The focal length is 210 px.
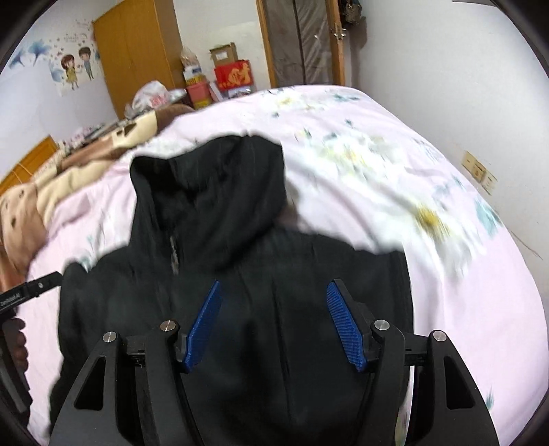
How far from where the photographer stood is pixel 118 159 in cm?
65.9

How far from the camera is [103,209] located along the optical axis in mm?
432

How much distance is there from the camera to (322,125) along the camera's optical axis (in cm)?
47.6

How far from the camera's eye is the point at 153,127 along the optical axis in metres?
0.756

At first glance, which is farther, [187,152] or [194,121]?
[194,121]

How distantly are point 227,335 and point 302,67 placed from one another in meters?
2.950

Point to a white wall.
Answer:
(463,103)

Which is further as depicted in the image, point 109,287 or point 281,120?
point 281,120

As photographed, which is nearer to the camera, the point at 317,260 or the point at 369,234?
the point at 317,260

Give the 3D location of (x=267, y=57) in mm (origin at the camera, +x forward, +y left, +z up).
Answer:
(1821, 62, 1991)

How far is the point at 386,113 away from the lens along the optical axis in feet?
1.581

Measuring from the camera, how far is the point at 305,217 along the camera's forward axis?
296mm

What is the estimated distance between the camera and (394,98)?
1254 mm

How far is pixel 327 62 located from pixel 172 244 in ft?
9.685

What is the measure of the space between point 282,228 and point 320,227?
0.055m

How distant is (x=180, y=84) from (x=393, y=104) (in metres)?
2.084

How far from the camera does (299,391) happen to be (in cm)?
14.1

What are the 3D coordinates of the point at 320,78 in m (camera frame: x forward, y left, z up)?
(2.211, -0.623, 2.007)
